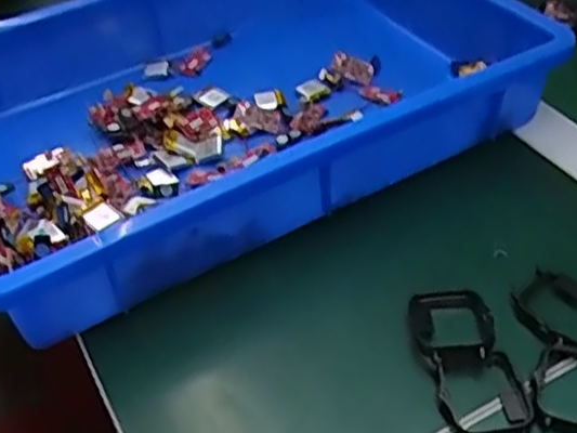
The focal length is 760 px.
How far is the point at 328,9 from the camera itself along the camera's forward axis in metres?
0.61

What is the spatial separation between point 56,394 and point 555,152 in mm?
1187

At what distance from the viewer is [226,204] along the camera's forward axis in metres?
0.38

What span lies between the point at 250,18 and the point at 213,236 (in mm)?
253

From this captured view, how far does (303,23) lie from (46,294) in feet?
1.13

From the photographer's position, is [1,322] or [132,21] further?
[1,322]

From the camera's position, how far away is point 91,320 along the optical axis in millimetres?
385

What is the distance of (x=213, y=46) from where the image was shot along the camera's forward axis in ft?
1.91

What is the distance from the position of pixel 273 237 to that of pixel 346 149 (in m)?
0.07

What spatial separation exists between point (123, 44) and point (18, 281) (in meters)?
0.35

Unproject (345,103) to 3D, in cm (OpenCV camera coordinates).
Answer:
(4.0, -7.9, 53.0)

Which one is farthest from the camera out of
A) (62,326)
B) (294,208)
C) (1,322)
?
(1,322)

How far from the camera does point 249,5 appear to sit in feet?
1.90

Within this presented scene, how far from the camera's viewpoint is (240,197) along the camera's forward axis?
0.38m

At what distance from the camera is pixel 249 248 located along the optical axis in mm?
421

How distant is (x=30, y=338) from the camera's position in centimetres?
37.3

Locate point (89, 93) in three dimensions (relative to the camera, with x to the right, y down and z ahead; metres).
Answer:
(-0.160, -0.099, 0.613)

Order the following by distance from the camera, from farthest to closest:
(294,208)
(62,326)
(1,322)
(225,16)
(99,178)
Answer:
(1,322) > (225,16) > (99,178) > (294,208) > (62,326)

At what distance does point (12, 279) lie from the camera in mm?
340

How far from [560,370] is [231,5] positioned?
0.36 meters

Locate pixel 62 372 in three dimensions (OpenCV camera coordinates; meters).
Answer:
(-0.421, 0.291, 1.423)

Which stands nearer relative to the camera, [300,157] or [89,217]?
[300,157]

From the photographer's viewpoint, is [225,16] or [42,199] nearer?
[42,199]
